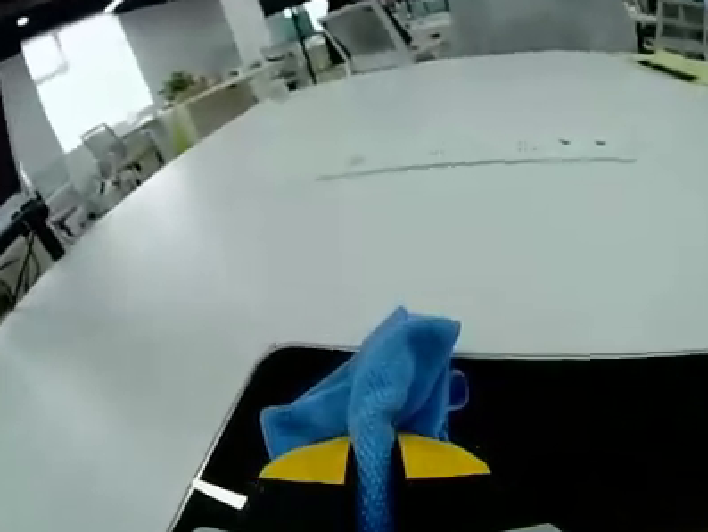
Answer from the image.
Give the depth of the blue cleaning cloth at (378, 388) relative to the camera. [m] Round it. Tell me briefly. The camera sees the blue cleaning cloth at (378, 388) at a depth of 0.11 m.
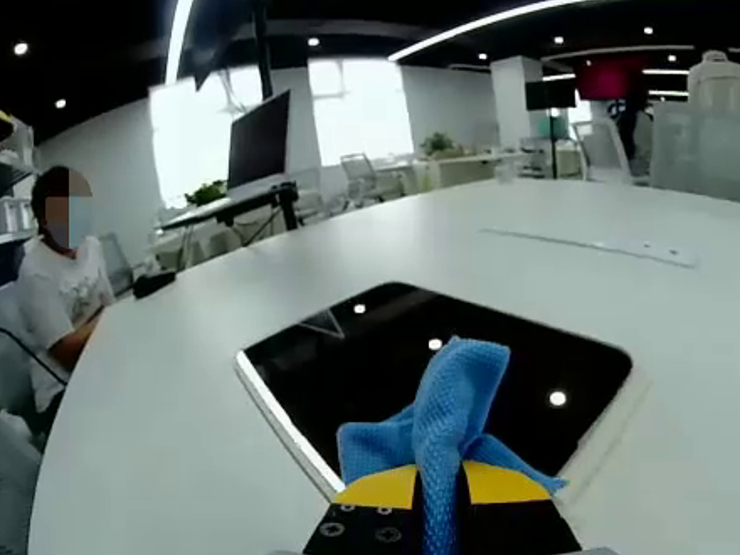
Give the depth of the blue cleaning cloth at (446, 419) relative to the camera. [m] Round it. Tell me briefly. The camera sees the blue cleaning cloth at (446, 419) at a depth of 0.11 m.
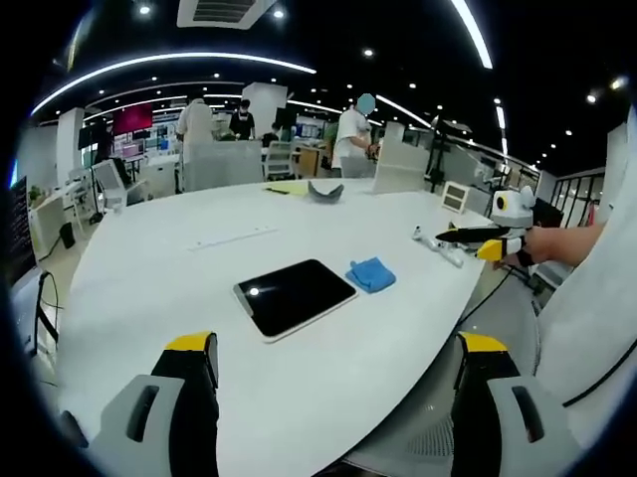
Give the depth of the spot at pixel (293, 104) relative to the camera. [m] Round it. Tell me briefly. The camera sees the spot at pixel (293, 104) at a depth of 5.15 m.
